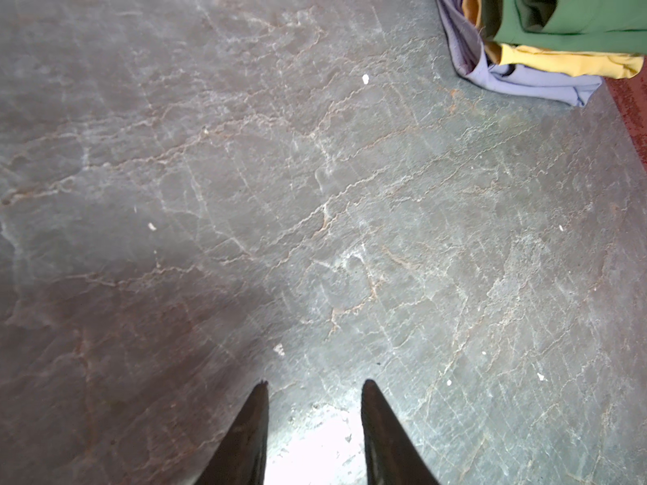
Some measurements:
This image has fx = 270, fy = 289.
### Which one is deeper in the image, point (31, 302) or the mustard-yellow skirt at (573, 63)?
mustard-yellow skirt at (573, 63)

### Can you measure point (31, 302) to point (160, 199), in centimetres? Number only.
5.9

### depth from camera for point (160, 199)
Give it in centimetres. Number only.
12.6

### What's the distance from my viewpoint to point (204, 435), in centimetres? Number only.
11.4

